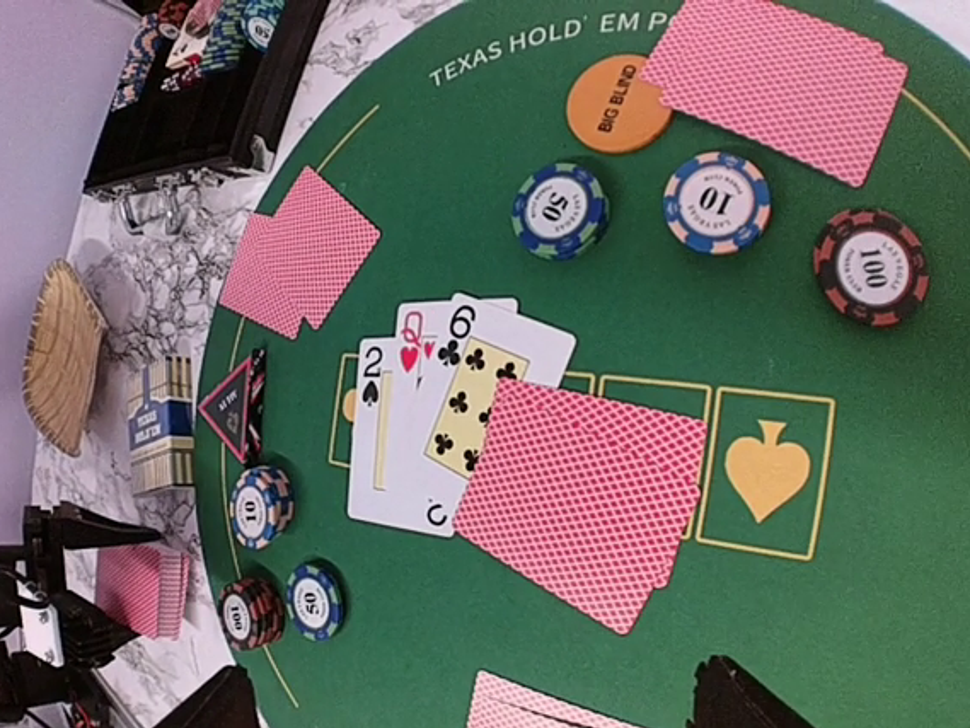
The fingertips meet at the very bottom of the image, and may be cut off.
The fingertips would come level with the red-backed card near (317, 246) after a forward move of 0.257 meters.
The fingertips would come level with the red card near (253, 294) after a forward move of 0.272 meters.
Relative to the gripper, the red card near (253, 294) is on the left.
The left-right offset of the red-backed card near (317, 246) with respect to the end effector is 0.085 meters left.
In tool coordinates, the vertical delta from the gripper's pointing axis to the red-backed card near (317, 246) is 0.031 meters up.
